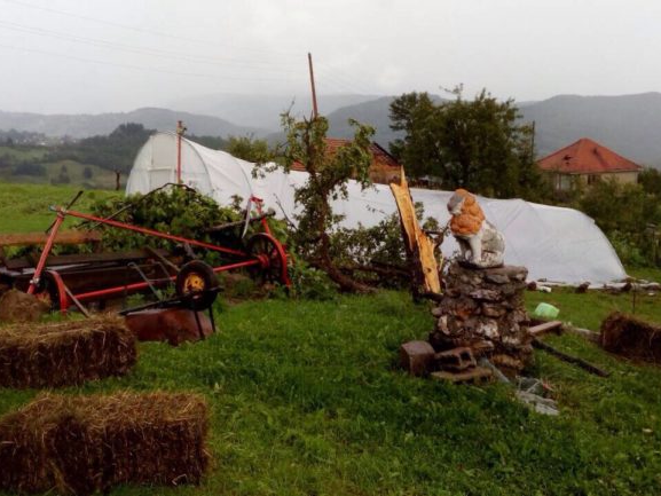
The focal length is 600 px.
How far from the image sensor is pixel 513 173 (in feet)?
86.6

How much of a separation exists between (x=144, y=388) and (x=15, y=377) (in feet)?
3.50

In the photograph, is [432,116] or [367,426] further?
[432,116]

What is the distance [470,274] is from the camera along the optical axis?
6.55m

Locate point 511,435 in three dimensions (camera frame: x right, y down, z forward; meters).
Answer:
(1.49, 1.55, 4.91)

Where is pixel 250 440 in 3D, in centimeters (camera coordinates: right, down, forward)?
(-61, 146, 457)

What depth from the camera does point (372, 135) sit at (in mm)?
10550

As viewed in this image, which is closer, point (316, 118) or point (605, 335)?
point (605, 335)

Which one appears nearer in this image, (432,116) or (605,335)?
(605,335)

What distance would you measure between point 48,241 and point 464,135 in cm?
2194

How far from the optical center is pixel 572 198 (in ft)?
102

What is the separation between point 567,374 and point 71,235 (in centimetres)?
726

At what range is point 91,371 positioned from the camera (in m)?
5.39

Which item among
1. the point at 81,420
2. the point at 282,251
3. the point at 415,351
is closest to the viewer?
the point at 81,420

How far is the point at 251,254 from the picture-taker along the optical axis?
409 inches

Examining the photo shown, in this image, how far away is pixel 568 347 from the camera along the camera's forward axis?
25.0 feet

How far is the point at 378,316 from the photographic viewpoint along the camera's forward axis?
8.22 meters

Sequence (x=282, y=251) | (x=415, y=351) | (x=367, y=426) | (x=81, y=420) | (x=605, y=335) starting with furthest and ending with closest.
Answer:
(x=282, y=251), (x=605, y=335), (x=415, y=351), (x=367, y=426), (x=81, y=420)

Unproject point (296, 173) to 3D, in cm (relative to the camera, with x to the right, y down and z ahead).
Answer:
(-106, -230, 1852)

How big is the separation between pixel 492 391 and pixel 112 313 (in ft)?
12.5

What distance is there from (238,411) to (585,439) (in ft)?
9.48

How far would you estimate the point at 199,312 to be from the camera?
23.2ft

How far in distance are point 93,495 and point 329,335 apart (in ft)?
12.2
